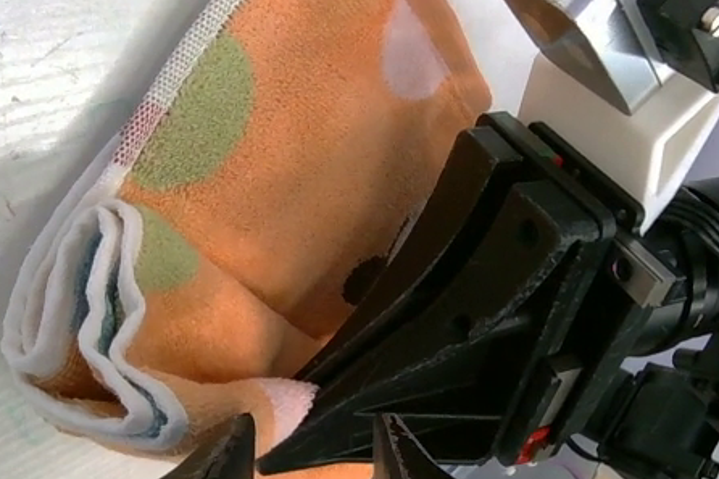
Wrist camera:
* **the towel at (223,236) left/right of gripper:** Left
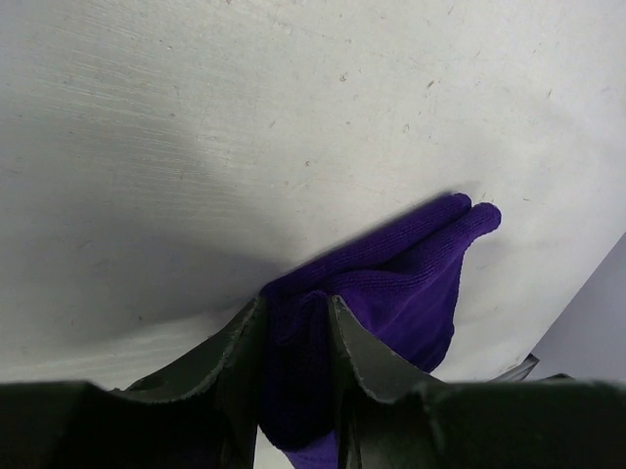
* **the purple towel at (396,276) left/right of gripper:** Right
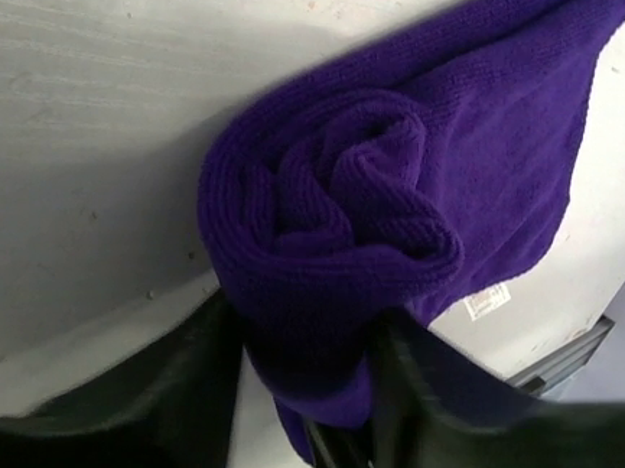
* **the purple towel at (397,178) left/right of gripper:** Right
